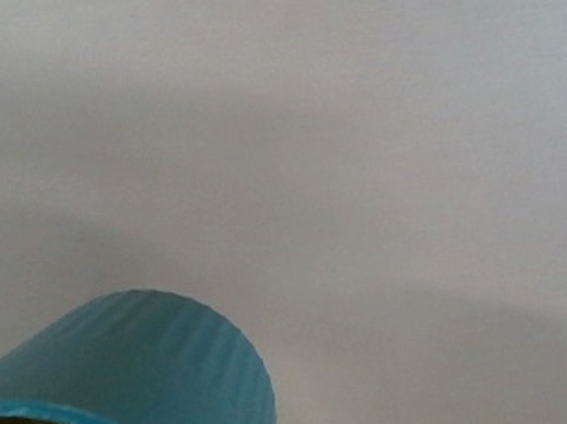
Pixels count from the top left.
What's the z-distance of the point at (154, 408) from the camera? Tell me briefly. Maybe 13 cm.
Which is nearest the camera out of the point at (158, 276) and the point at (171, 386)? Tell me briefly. The point at (171, 386) is in front.
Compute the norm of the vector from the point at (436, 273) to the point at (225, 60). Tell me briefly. It comes to 14 cm.
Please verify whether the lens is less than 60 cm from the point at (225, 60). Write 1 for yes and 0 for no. 1
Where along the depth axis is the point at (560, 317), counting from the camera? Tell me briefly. About 33 cm from the camera.
